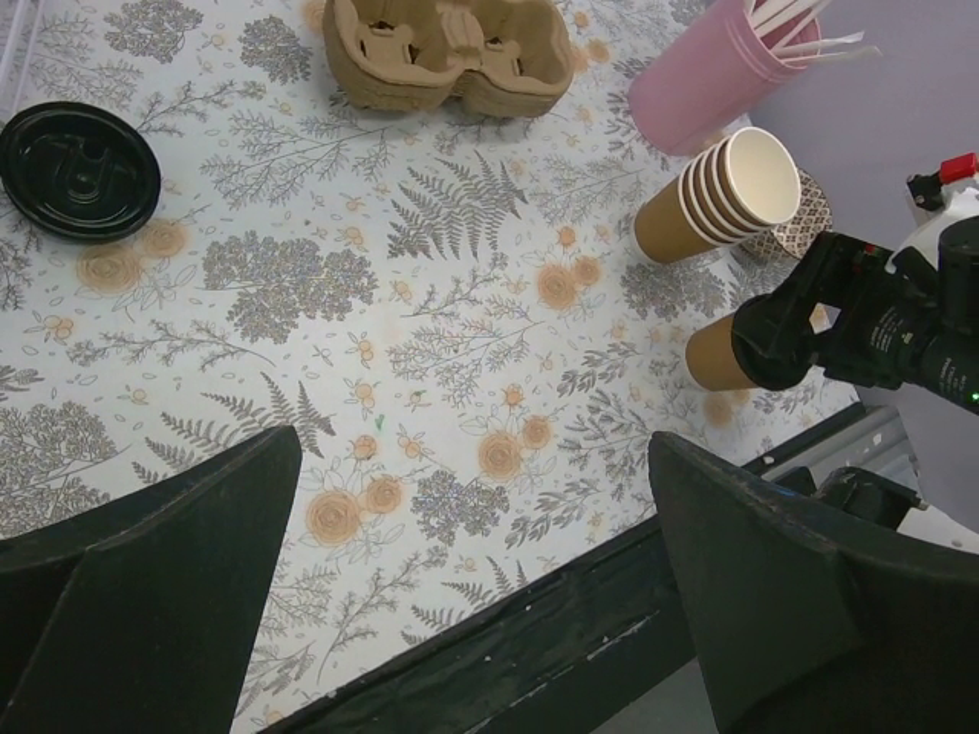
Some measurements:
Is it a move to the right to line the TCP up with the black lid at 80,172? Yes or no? no
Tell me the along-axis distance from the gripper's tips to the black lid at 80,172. 27.7 cm along the approach axis.
